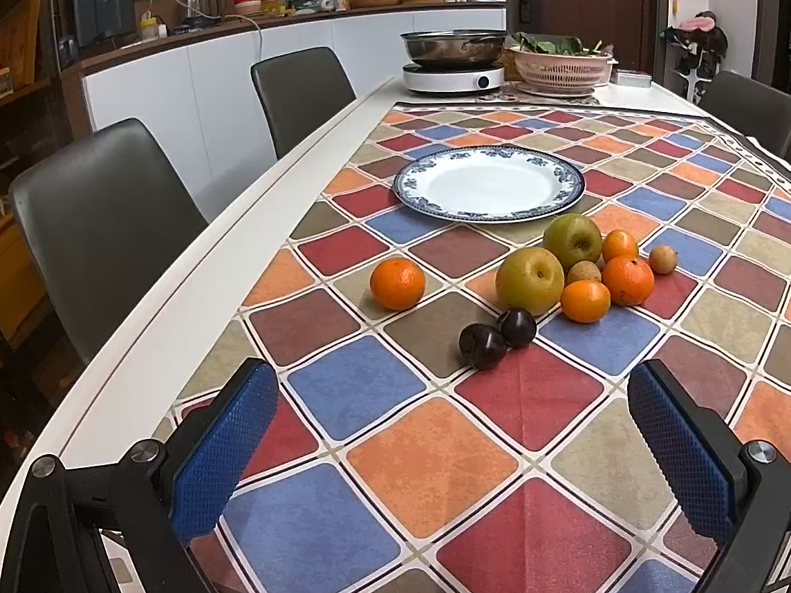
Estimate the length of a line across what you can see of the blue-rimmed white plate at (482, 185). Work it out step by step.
Actual size ≈ 21.7 cm
Edge pixels: (393, 184), (583, 184)
Size in the image = 583 − 393 = 190 px
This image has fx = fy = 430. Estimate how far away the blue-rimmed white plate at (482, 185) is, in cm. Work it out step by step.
Depth = focal length × actual size / size in the image = 430 × 21.7 / 190 = 49.1 cm
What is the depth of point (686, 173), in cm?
53.0
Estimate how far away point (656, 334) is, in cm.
27.4
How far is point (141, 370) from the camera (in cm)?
24.6
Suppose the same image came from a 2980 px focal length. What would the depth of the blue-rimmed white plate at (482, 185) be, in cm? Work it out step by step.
Depth = focal length × actual size / size in the image = 2980 × 21.7 / 190 = 340.3 cm
